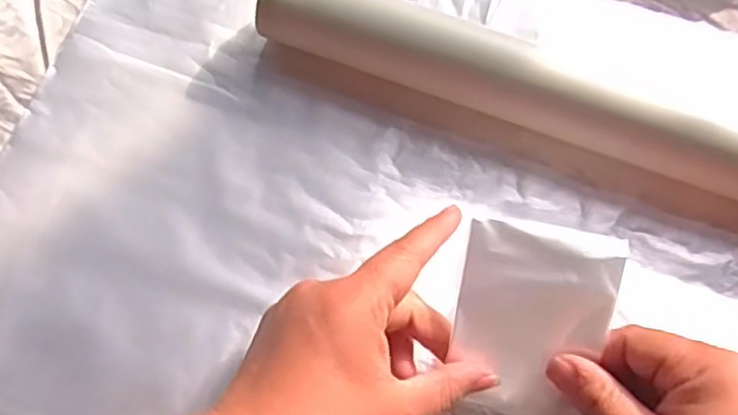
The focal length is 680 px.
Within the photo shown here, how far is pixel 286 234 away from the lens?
1.087 feet

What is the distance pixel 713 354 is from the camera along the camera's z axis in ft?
0.833

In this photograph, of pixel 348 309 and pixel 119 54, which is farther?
pixel 119 54

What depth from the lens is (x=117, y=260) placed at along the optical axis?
327mm

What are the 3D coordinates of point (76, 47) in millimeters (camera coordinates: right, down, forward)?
(-151, -83, 361)

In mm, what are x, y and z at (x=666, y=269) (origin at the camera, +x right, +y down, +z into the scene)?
(144, 30, 325)

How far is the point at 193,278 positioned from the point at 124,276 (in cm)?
3.2

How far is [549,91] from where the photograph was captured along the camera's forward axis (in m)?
0.332

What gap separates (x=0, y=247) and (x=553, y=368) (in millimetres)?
261

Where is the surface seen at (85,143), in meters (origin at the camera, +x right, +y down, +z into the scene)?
(-0.141, -0.032, 0.345)

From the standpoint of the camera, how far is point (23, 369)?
31.2 cm

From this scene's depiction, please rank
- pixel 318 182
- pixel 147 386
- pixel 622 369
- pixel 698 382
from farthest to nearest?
1. pixel 318 182
2. pixel 147 386
3. pixel 622 369
4. pixel 698 382

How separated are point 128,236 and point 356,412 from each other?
15.0 cm

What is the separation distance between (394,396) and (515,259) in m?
0.075

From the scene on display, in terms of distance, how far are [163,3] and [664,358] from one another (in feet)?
0.991

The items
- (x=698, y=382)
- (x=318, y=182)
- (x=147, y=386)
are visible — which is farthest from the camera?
(x=318, y=182)

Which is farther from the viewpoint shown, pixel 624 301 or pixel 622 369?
pixel 624 301

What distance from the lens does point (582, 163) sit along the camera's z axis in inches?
13.58

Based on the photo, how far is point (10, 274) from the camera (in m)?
0.325

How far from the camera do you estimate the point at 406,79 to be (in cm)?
34.5

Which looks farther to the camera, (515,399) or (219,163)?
(219,163)

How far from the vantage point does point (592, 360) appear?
11.11 inches

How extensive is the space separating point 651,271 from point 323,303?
6.62 inches
